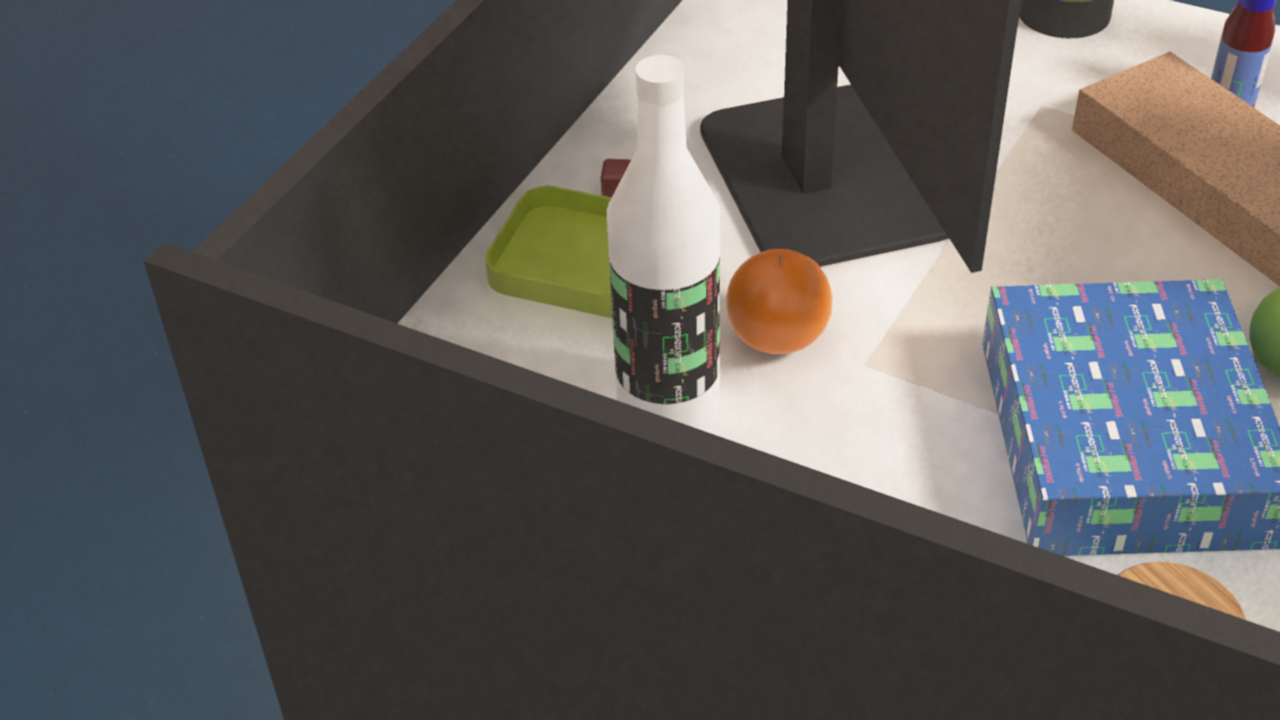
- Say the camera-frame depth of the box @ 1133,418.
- About 46.2 inches
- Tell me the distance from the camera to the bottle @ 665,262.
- About 44.5 inches
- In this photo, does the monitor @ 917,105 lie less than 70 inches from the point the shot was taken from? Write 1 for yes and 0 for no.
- 1
